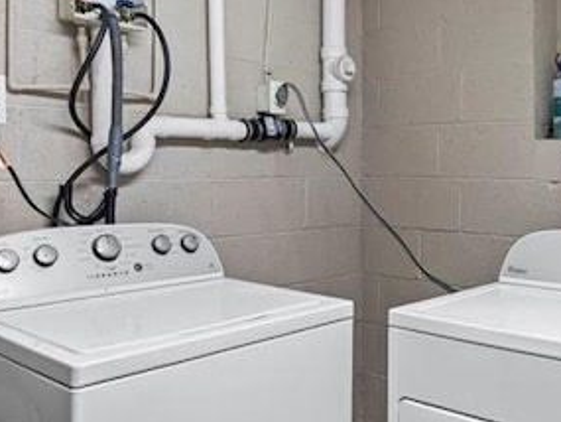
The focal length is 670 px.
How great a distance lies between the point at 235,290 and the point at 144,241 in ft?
0.86

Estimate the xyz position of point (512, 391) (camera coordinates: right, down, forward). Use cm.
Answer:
(46, 36, 129)

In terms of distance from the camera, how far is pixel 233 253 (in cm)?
225

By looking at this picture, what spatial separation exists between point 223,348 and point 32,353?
309mm

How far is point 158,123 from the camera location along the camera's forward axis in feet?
6.59

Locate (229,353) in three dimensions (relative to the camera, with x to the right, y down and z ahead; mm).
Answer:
(-87, 262, 1293)

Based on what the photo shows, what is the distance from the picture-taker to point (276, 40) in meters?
2.35

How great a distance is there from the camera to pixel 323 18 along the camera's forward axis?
8.04ft

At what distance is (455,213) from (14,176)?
53.5 inches

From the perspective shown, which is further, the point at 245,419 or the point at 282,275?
the point at 282,275

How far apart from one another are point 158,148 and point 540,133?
119cm

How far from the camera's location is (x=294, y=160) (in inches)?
94.7

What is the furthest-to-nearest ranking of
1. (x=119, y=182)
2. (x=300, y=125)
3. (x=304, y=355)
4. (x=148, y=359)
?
1. (x=300, y=125)
2. (x=119, y=182)
3. (x=304, y=355)
4. (x=148, y=359)

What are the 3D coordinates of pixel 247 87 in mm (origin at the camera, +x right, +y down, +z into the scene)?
(-103, -412, 2283)

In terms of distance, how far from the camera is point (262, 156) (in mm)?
2315

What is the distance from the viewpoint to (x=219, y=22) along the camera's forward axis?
6.94 feet

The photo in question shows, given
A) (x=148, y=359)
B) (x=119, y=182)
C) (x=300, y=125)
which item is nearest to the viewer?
(x=148, y=359)

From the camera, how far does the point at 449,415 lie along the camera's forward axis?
1.41 m

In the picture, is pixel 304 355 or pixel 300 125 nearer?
pixel 304 355

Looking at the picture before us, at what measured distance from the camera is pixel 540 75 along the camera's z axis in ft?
6.81

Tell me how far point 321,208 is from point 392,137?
38 cm

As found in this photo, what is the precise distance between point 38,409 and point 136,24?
3.66 ft
